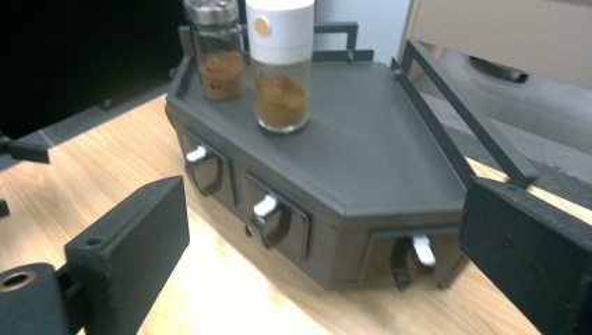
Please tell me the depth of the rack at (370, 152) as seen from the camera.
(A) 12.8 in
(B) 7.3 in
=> A
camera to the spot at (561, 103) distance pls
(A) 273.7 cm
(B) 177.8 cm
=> B
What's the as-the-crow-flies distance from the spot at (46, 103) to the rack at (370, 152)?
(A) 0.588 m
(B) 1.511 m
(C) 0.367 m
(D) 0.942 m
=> B
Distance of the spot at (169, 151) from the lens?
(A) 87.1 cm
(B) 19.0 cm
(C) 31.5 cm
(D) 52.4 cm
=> D
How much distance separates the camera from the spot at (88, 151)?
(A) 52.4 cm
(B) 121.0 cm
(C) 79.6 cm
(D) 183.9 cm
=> A
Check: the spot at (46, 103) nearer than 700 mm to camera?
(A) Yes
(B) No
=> B
